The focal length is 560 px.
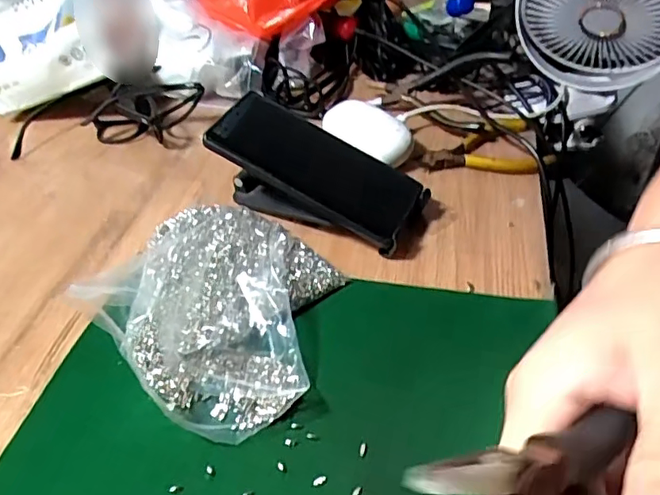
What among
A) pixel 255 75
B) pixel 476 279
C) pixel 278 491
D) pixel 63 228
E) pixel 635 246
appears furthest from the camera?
pixel 255 75

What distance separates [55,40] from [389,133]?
0.334 m

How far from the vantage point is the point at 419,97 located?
22.16 inches

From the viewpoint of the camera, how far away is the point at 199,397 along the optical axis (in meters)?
0.338

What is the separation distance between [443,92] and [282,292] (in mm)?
349

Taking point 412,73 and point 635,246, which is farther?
point 412,73

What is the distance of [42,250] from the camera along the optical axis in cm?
45.5

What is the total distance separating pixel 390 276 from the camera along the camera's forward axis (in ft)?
1.334

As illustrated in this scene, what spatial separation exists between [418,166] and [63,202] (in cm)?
31.7

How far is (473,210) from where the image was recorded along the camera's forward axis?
0.460 metres

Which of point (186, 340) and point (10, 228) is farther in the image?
point (10, 228)

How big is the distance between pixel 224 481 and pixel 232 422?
34mm

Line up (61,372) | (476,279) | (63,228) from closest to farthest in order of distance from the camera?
(61,372), (476,279), (63,228)

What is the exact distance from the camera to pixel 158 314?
36.9 centimetres

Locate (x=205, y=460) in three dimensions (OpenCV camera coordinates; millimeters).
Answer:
(-68, 117, 309)

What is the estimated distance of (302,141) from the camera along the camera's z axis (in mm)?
461

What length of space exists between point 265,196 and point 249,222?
0.183ft

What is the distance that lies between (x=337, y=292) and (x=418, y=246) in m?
0.079

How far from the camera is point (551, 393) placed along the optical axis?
0.163 m

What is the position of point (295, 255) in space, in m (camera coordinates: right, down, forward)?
(-0.025, 0.005, 0.400)

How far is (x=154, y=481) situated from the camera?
0.996 ft

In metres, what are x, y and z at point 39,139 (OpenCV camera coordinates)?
(-0.304, -0.113, 0.586)

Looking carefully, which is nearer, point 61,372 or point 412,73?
point 61,372
